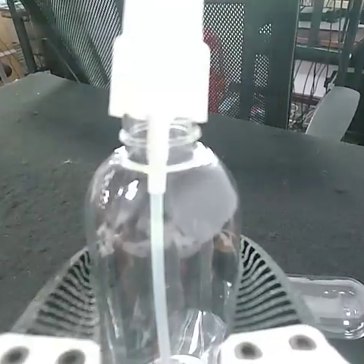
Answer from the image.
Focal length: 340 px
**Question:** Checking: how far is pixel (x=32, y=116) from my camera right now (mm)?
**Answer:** Approx. 610 mm

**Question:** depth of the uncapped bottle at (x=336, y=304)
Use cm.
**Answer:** Approx. 24.0 cm

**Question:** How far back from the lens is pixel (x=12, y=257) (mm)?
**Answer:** Approx. 345 mm

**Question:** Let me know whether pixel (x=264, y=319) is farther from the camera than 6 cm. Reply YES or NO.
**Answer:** YES

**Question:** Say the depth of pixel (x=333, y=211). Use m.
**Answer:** Approx. 0.366 m

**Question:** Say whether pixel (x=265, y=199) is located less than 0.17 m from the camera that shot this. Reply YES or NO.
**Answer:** NO

